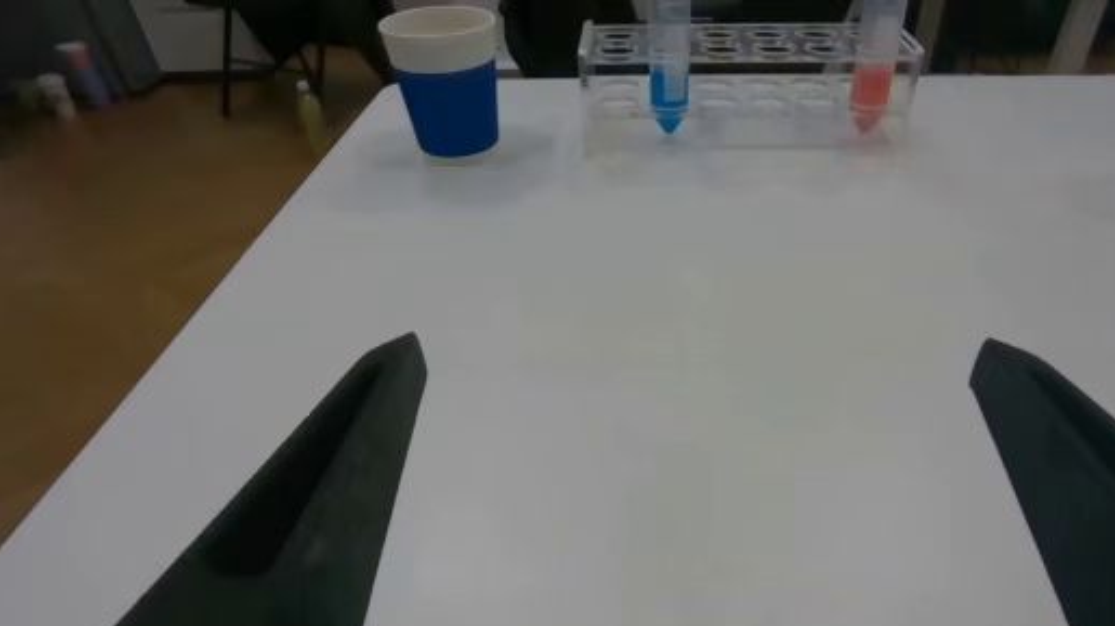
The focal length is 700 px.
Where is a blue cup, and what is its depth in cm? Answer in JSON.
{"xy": [442, 40], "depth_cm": 44.0}
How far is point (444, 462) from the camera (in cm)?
29.6
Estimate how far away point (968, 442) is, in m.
0.30
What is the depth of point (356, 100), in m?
2.58
